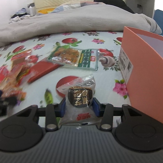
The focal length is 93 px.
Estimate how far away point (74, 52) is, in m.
0.296
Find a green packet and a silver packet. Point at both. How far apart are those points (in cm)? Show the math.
Green packet: at (76, 57), depth: about 28.4 cm
Silver packet: at (79, 95), depth: about 12.7 cm
Gap across the image: about 8.8 cm
Depth gap = 28.4 - 12.7 = 15.7 cm
Straight-line distance = sqrt(gap across the image^2 + depth gap^2) = sqrt(8.8^2 + 15.7^2) = 18.0 cm
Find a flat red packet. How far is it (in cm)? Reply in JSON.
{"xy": [42, 69], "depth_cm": 23.8}
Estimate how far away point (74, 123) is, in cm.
11.5
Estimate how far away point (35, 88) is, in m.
0.205
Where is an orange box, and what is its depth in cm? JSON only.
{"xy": [152, 75], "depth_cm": 9.8}
